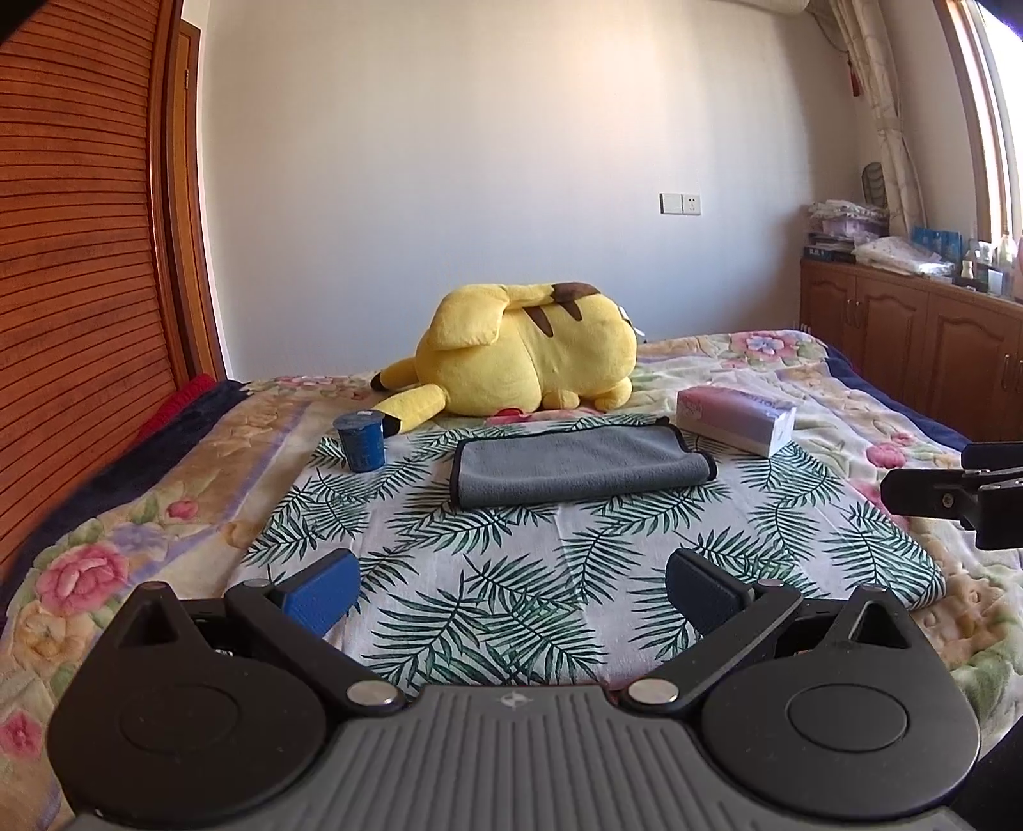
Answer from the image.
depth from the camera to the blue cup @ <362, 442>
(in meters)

0.571 m

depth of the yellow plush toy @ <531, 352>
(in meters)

0.780 m

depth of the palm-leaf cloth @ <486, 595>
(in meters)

0.369 m

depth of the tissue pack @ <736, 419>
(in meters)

0.572 m

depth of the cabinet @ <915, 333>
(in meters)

1.086 m

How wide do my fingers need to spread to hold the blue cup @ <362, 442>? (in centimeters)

5.8 cm

